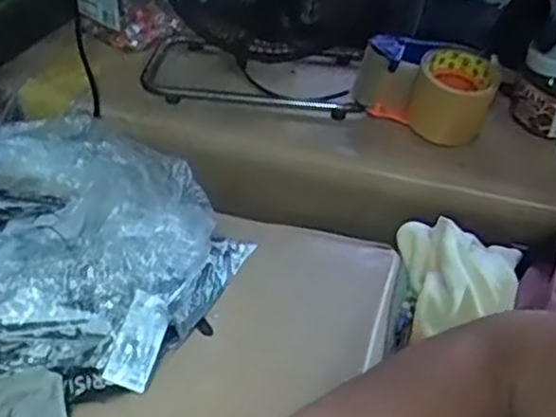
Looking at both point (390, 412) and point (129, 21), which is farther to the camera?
point (129, 21)

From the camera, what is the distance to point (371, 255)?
66.6 centimetres

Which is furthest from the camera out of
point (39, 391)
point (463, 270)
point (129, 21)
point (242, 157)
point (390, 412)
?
point (129, 21)

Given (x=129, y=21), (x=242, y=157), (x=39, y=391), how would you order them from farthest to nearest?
(x=129, y=21)
(x=242, y=157)
(x=39, y=391)

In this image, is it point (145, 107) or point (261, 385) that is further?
point (145, 107)

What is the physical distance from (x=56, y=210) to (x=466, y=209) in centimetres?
43.5

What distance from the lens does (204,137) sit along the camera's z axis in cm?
84.0

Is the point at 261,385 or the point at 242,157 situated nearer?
the point at 261,385

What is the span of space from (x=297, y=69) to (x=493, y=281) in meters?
0.431

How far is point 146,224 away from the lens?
53.1cm

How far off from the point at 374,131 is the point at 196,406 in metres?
0.376

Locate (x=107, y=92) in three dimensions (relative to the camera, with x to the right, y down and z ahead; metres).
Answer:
(-0.209, -0.142, 0.892)

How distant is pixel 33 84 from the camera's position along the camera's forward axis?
2.996ft

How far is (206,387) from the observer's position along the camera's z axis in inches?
26.12

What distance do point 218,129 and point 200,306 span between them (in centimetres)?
31.1

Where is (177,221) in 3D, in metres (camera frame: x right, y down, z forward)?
(-0.073, 0.009, 0.531)

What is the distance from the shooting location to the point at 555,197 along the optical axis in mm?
758

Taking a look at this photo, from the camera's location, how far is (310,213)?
87.6 centimetres

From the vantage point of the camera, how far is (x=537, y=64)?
0.799 meters

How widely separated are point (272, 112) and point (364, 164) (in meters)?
0.136

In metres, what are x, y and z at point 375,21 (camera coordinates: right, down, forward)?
(0.128, -0.246, 0.942)

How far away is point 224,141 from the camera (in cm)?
83.7

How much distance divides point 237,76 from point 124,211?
16.31 inches
